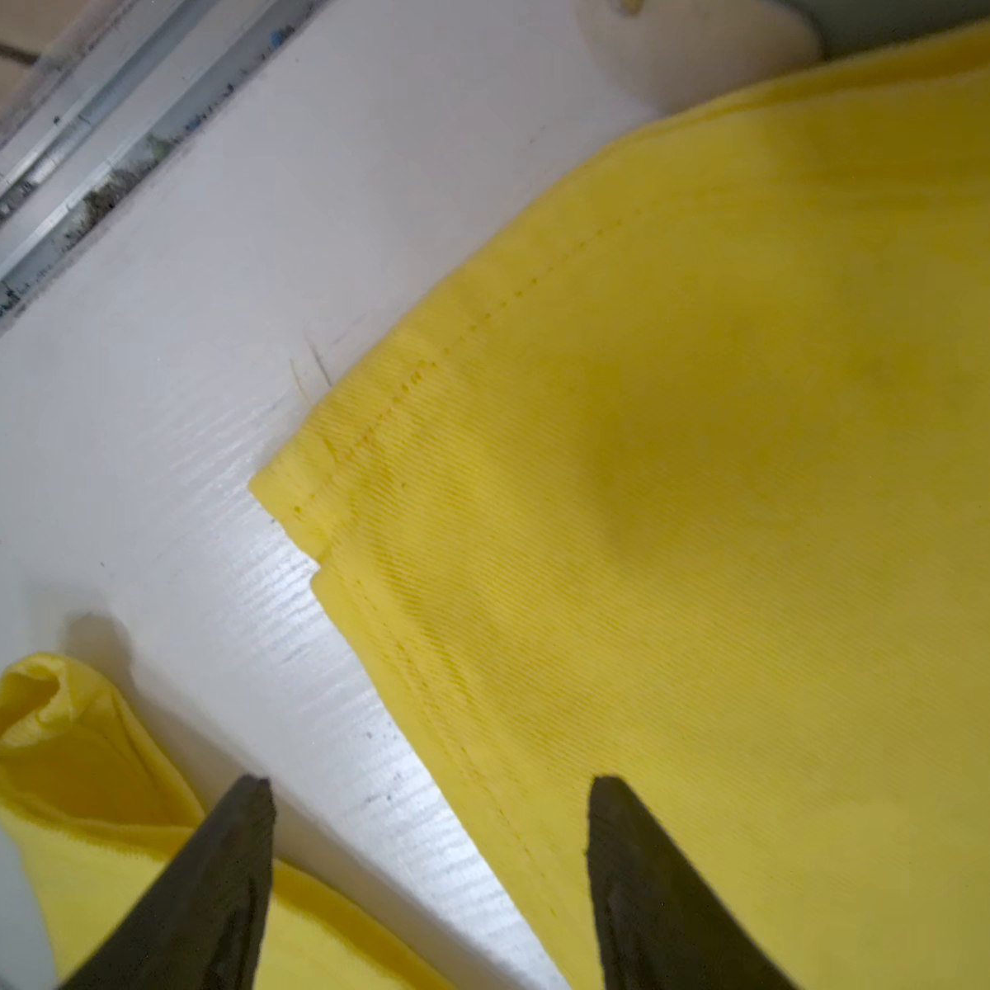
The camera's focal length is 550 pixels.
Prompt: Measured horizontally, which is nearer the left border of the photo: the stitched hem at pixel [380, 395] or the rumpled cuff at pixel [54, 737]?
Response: The rumpled cuff.

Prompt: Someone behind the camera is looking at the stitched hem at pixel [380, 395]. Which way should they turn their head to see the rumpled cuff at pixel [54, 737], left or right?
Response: Left.

